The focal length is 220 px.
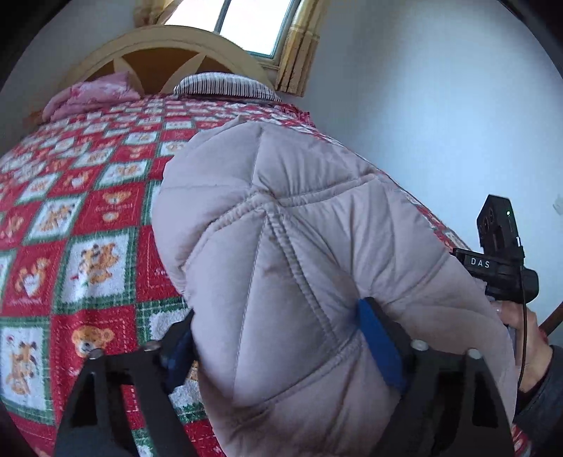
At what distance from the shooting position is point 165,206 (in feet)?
0.402

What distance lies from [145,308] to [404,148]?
1648 millimetres

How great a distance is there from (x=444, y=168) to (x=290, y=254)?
145.1cm

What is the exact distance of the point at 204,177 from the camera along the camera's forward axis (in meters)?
0.121

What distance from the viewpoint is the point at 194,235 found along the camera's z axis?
106mm

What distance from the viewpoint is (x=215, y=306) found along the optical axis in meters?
0.089

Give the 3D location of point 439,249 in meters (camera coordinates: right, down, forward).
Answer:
(0.109, 0.005, 0.123)

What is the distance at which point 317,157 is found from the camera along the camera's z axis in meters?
0.140

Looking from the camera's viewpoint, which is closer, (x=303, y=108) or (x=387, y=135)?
(x=387, y=135)

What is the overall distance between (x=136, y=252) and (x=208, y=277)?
124 mm

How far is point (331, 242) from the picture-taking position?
120 mm

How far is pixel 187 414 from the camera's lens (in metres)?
0.090

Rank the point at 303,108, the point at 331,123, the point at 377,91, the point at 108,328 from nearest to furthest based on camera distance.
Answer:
the point at 108,328, the point at 377,91, the point at 303,108, the point at 331,123

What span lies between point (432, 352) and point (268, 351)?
0.220 ft

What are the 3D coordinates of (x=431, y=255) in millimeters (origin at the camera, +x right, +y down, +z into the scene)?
(99, 8, 119)

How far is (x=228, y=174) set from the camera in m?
0.120

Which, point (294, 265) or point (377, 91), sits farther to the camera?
point (377, 91)
